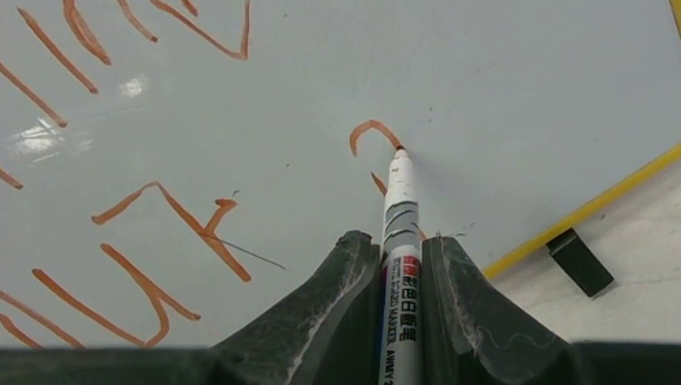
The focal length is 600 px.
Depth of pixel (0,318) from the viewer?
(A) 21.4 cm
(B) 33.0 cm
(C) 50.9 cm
(A)
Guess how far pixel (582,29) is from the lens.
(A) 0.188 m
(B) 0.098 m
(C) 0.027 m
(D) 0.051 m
(A)
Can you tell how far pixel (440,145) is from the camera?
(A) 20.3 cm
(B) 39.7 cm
(A)
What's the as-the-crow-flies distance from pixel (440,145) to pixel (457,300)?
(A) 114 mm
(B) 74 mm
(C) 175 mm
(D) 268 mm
(A)
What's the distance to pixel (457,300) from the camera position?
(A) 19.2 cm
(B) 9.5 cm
(B)
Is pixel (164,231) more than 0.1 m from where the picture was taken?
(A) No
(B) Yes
(B)
